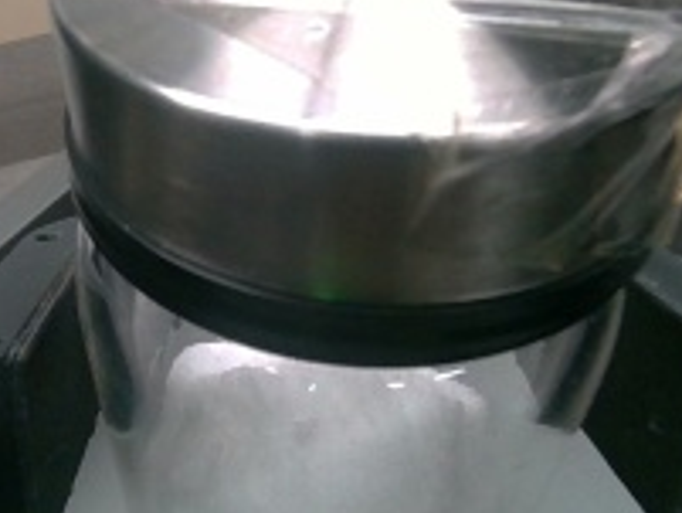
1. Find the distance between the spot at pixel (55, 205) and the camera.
Looks like 19.9 centimetres.
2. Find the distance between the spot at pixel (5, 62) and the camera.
Looks like 182.2 centimetres.
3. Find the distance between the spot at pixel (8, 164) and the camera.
Looks like 156.3 centimetres.
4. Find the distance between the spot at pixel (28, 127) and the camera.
Looks like 166.0 centimetres.
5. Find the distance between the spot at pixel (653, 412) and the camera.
Looks like 8.4 centimetres.
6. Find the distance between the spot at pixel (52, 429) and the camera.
Looks like 7.5 centimetres.
